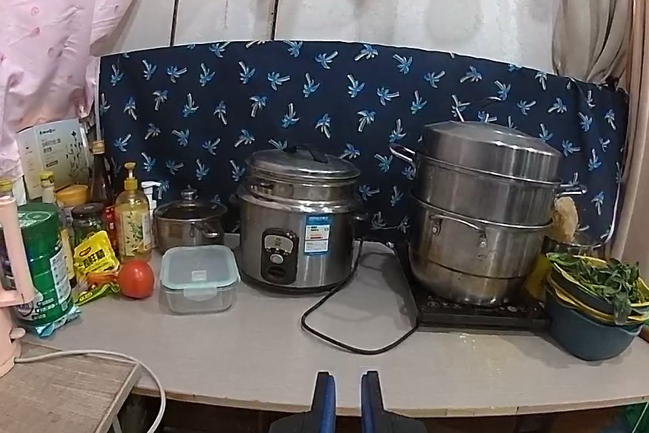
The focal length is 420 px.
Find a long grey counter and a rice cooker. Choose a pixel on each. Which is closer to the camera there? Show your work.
Long grey counter: pixel (415, 371), depth ≈ 64.4 cm
Rice cooker: pixel (297, 225), depth ≈ 76.2 cm
Compare the depths: 64.4 < 76.2
Closer to the camera: long grey counter
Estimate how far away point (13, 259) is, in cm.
42.7
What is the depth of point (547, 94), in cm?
94.2
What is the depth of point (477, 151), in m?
0.655
